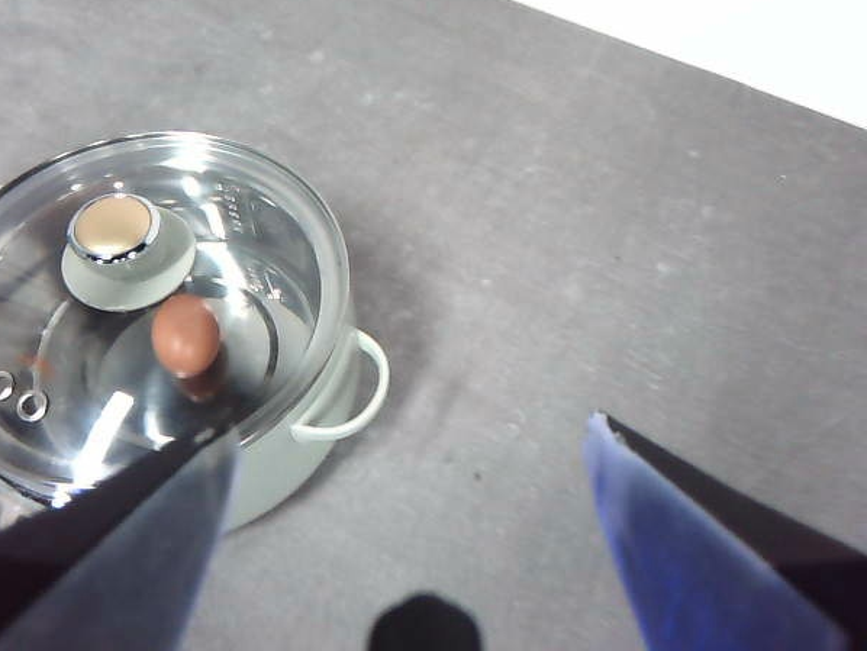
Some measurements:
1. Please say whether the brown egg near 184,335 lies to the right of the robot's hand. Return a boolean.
False
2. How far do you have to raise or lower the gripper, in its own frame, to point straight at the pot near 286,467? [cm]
down by 16.3
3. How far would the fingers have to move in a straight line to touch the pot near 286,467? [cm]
28.0
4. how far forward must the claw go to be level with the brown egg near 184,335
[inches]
10.7
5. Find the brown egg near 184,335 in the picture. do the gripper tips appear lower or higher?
Lower
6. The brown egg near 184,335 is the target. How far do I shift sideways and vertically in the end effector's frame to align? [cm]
left by 14.8 / down by 10.2
